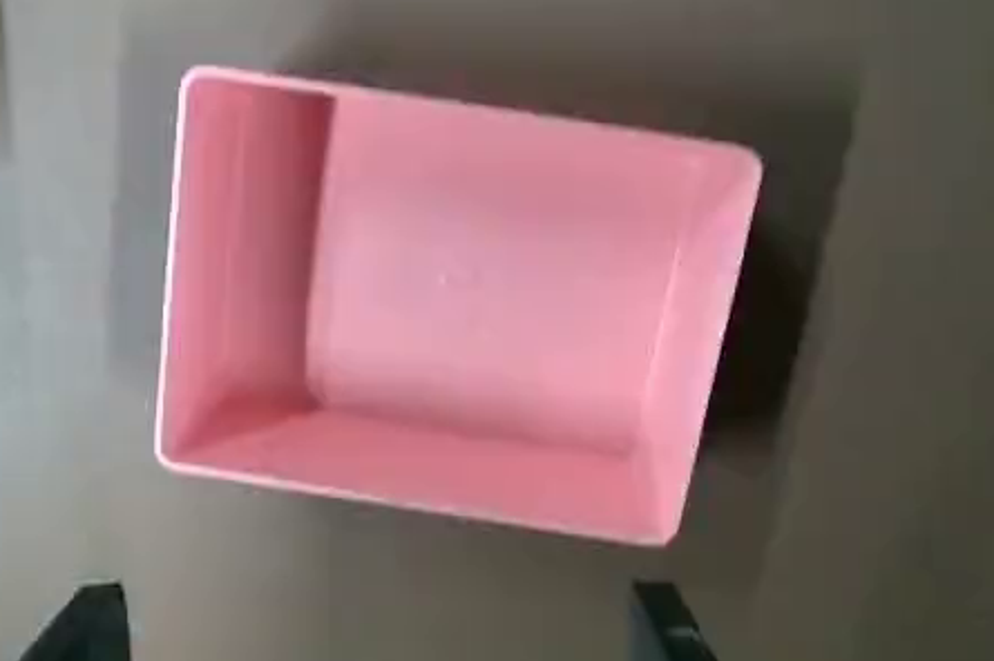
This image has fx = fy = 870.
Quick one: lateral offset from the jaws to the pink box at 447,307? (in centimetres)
1.6 cm right
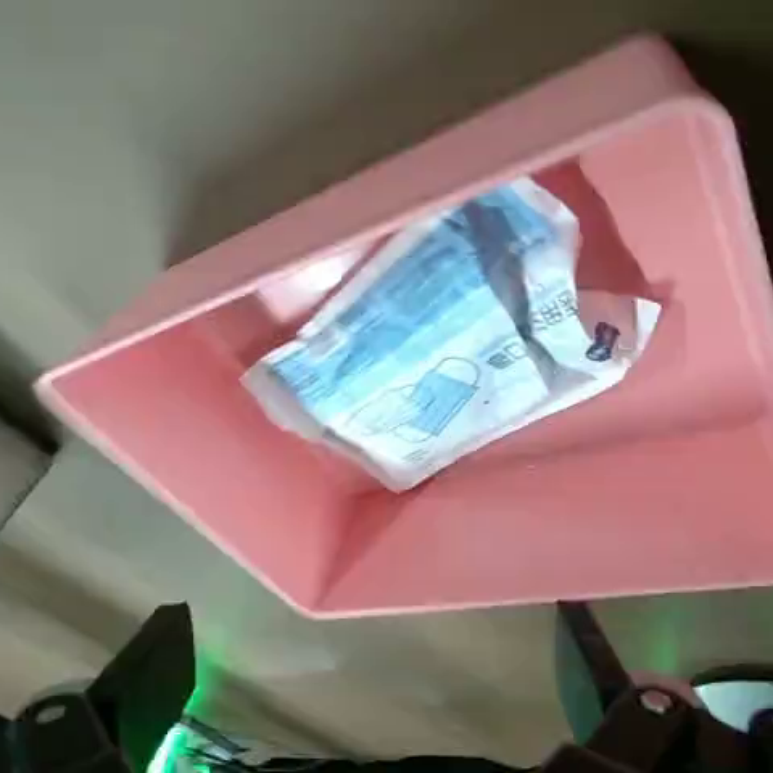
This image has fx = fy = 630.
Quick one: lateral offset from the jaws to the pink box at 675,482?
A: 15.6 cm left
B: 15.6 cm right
B
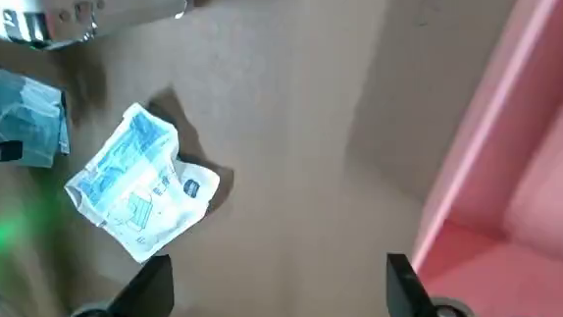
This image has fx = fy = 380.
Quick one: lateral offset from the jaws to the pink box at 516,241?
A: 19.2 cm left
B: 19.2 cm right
B
